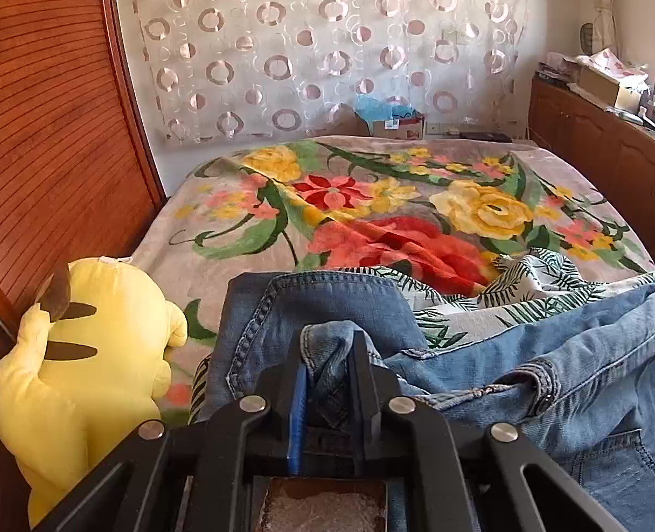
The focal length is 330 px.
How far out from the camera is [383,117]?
159.8cm

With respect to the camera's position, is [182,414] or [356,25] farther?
[356,25]

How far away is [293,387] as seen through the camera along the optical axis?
8.7 cm

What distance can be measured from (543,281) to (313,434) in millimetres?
537

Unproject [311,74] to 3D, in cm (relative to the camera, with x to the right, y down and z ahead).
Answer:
(-8.6, -101.0, 155.5)

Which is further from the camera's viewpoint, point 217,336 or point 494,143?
point 494,143

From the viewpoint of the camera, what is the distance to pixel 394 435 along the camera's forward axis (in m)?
0.071

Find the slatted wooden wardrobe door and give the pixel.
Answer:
(15, 113)

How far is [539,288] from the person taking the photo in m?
0.437

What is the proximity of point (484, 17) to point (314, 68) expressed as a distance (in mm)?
1011

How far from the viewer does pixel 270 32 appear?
1.381 m

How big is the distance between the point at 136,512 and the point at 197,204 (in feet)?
2.973

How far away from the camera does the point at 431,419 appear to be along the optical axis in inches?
2.79

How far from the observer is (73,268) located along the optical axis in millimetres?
375

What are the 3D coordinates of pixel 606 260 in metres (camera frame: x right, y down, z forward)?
(0.739, -0.010, 0.655)

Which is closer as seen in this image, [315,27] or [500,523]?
[500,523]

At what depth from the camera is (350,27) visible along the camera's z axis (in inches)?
55.12

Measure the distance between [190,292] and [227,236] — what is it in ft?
0.617
